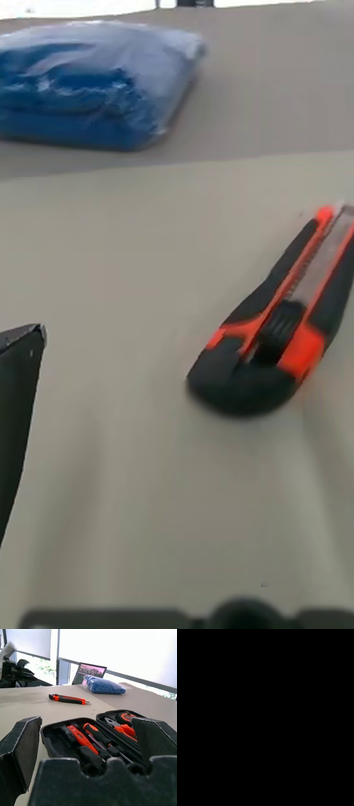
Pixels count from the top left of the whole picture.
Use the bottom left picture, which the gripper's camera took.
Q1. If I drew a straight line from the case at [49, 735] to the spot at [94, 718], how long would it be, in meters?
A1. They're about 0.176 m apart.

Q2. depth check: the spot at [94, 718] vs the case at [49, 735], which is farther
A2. The spot at [94, 718] is further away.

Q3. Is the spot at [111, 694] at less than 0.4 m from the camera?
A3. No

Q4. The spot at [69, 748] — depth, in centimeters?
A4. Estimated at 28.8 cm.

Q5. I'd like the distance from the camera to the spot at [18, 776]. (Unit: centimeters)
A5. That's 6.2 cm.

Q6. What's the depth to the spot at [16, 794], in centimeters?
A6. Estimated at 6.3 cm.

